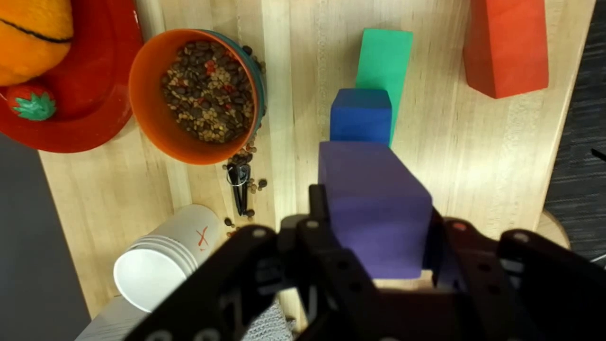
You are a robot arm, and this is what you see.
- In this picture, how far from the camera is the purple block near (378,203)?
- 12.8 cm
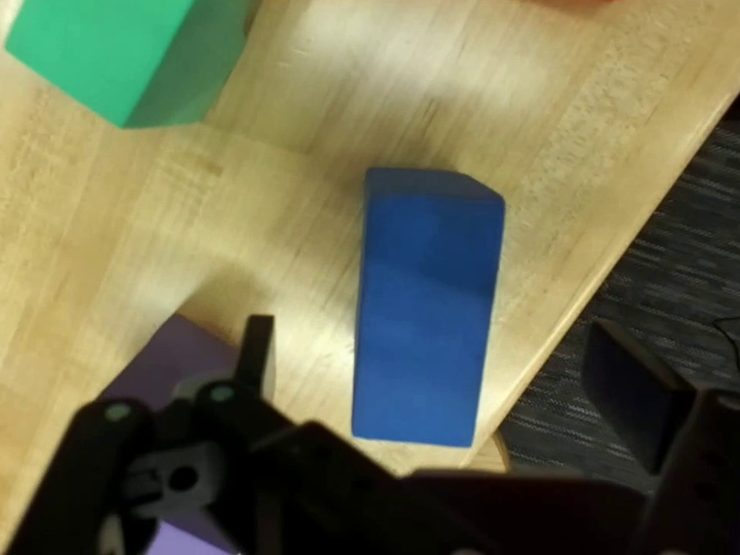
- In this picture, how far from the camera is the blue block near (426,320)?
- 16.3 cm
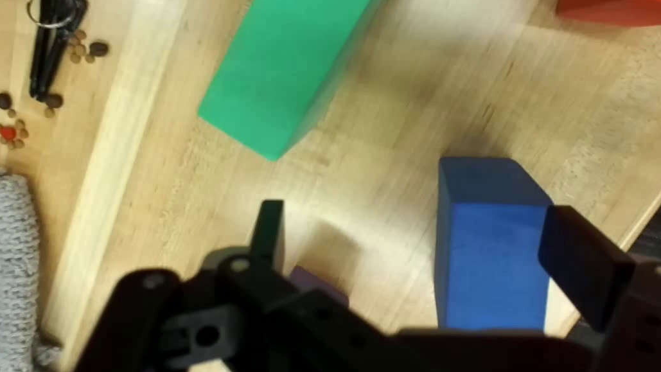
- In this picture, how far from the camera is the upright blue block near (498,265)?
- 18.0 cm
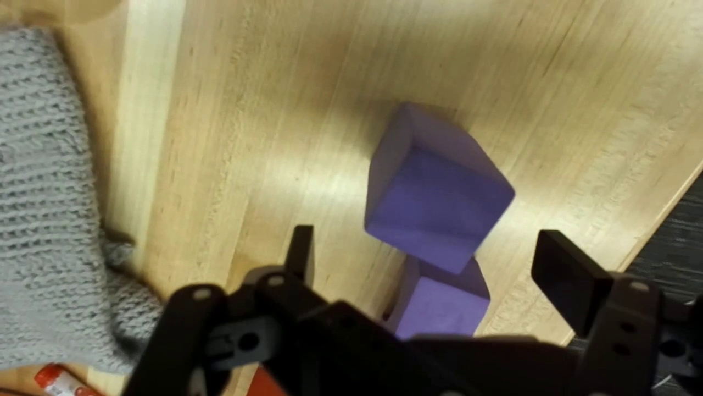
- In this picture, how far from the camera is the upright purple block near (439,204)?
- 13.2 cm
